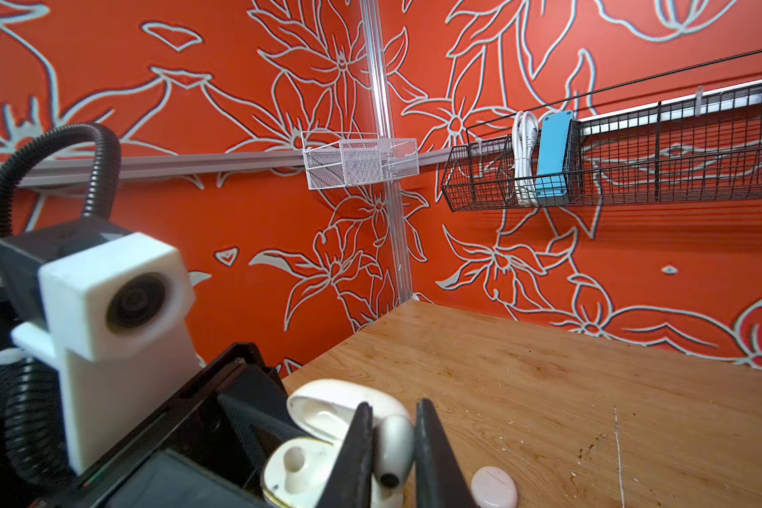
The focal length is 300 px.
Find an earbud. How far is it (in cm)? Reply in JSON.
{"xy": [394, 431], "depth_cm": 8.0}
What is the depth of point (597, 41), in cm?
52.1
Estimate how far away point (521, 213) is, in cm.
69.4
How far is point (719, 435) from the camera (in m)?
0.37
